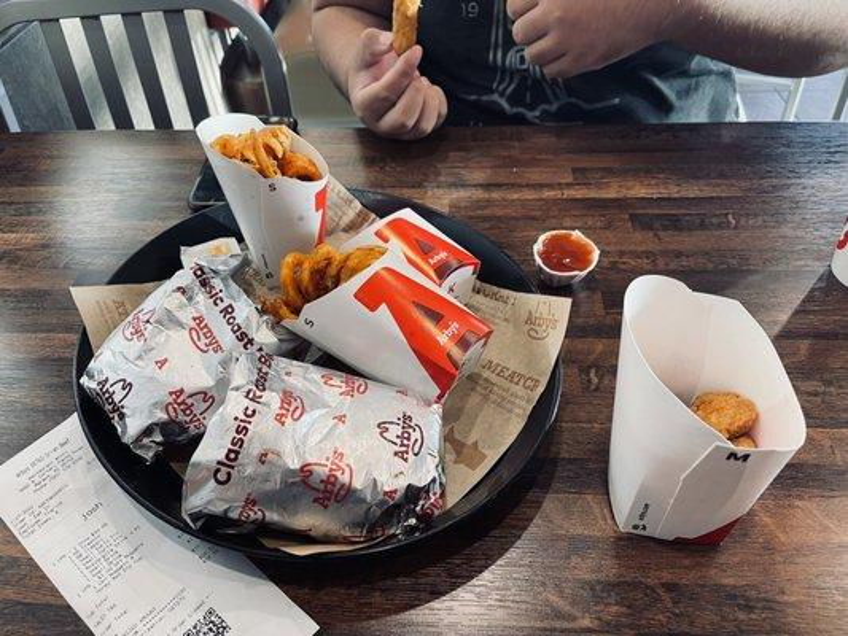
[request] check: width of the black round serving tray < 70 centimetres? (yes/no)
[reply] yes
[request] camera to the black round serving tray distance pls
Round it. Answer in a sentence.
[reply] Measured from the camera, the black round serving tray is 65 centimetres away.
